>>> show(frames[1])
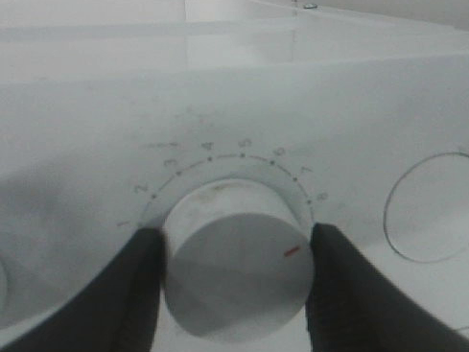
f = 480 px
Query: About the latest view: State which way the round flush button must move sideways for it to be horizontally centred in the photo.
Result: Left
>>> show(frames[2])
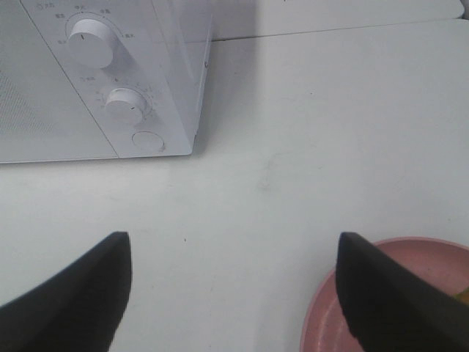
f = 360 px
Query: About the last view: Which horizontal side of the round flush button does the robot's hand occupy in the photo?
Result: Right
